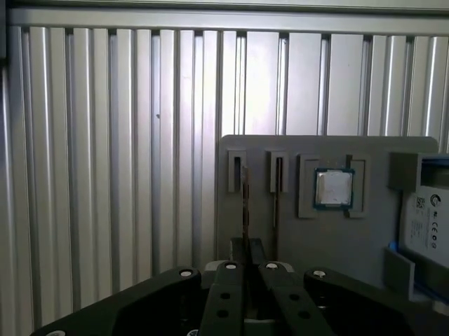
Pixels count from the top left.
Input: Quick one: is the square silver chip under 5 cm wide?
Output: yes
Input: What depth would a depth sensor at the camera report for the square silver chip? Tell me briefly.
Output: Looks like 24.6 cm.
